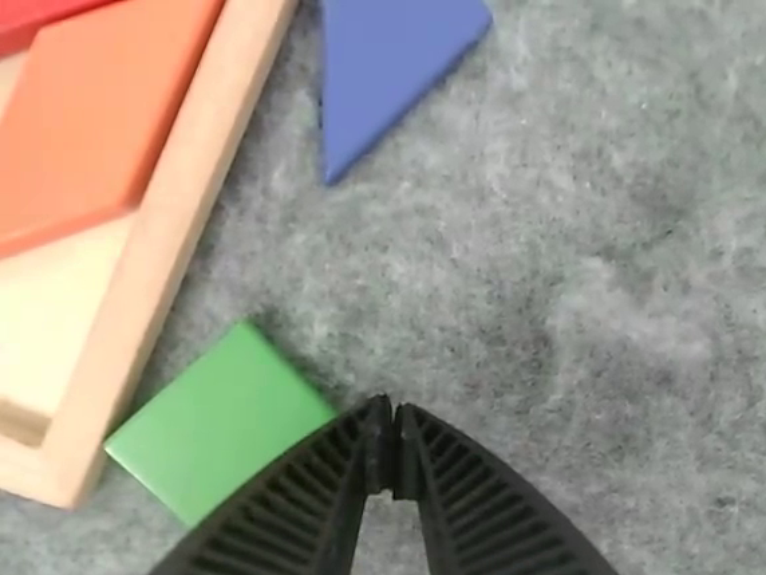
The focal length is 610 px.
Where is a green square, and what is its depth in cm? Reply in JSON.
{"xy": [218, 417], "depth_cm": 11.5}
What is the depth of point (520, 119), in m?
0.132
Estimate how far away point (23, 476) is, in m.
0.114
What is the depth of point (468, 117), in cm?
13.1
